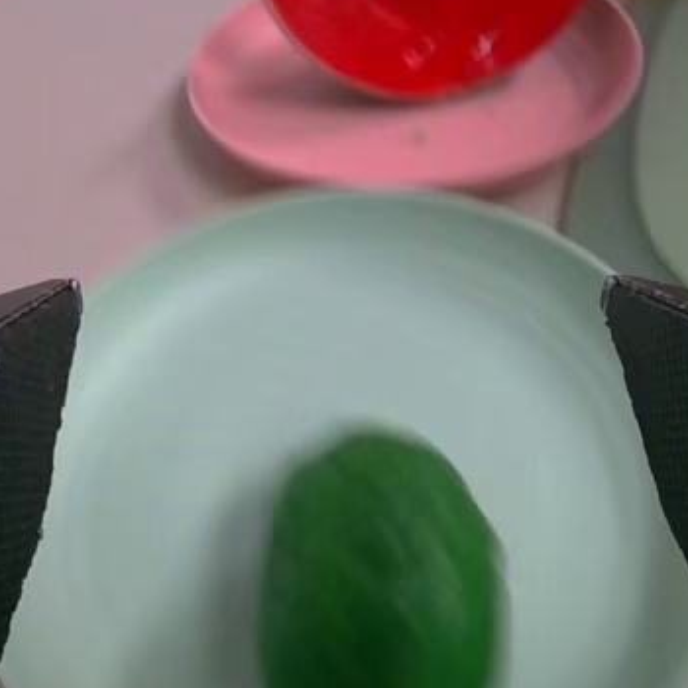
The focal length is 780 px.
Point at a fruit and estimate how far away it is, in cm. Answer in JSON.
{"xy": [380, 592], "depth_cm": 14.3}
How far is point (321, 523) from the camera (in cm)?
15.6
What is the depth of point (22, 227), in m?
0.310
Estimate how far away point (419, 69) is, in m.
0.322
